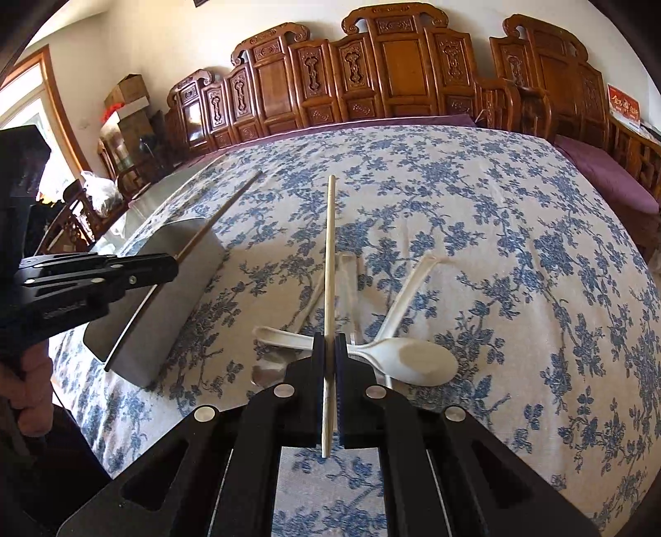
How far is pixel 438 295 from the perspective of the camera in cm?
19.7

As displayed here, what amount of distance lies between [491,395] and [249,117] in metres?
1.652

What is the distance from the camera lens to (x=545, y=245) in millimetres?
199

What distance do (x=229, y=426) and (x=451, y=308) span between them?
0.176 metres

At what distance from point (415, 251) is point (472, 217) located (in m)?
0.092

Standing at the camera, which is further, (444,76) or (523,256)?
(444,76)

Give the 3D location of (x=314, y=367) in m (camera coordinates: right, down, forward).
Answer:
(-0.006, 0.037, 0.102)

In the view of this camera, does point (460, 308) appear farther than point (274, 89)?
No

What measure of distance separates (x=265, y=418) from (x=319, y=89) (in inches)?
55.80

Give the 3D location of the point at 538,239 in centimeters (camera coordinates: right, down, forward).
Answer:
(22.9, -4.3, 20.5)

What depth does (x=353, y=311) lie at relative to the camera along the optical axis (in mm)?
207

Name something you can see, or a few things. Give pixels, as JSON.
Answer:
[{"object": "white chopstick", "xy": [329, 256]}]

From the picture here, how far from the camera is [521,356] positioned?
0.140 meters

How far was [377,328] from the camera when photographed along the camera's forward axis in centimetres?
19.2

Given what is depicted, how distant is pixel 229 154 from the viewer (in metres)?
0.715

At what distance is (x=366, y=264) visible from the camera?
0.240 m

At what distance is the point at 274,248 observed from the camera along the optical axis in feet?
0.961

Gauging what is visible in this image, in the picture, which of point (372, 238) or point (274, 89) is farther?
point (274, 89)
